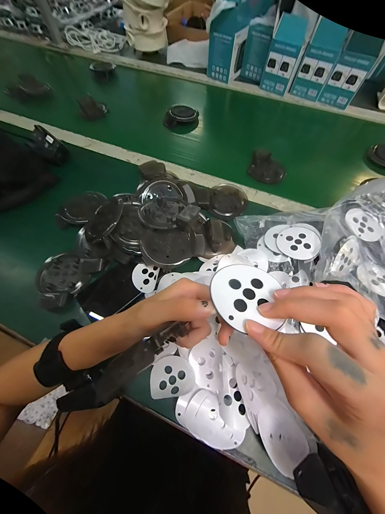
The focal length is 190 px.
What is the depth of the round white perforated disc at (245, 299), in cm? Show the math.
Opposite edges: (209, 287), (282, 287)
True size ≈ 5.9 cm
Size in pixels = 282 - 209 = 73 px
Distance from the camera = focal length * true size / size in pixels = 190 * 5.9 / 73 = 15.4 cm
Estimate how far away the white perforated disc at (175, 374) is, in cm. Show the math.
Opposite edges: (149, 378), (195, 378)
True size ≈ 6.0 cm
Size in pixels = 195 - 149 = 46 px
Distance from the camera = focal length * true size / size in pixels = 190 * 6.0 / 46 = 24.8 cm
